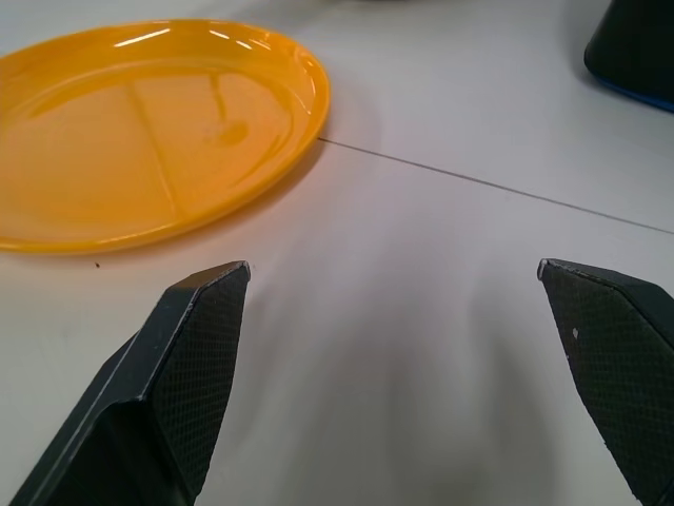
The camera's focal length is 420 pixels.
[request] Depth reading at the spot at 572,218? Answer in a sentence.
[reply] Looking through the camera, the spot at 572,218 is about 7.4 inches away.
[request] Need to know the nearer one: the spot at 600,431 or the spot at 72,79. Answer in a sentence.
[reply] Of the spot at 600,431 and the spot at 72,79, the camera is closer to the spot at 600,431.
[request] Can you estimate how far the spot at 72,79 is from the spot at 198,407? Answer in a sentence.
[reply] The distance separating the spot at 198,407 and the spot at 72,79 is roughly 10.6 inches.
